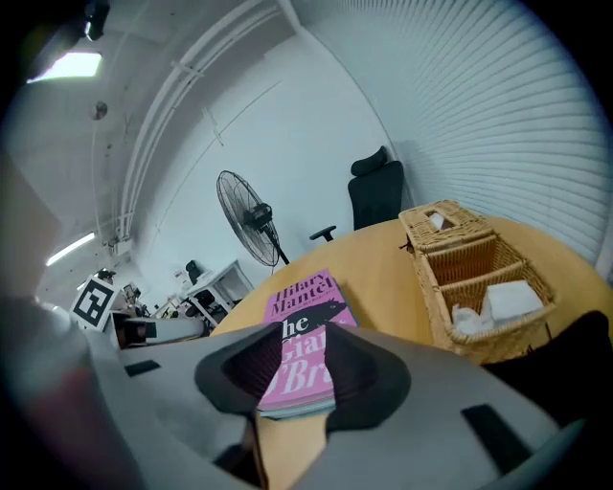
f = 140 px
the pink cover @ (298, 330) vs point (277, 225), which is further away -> Point (277, 225).
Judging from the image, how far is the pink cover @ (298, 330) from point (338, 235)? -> About 1.30 m.
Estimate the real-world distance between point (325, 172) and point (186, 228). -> About 2.23 m.
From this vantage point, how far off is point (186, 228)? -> About 1.90 m.
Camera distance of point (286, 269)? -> About 0.63 m.
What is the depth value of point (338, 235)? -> About 1.43 m.
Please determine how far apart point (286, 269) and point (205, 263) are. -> About 2.18 m.
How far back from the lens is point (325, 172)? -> About 1.19 m.
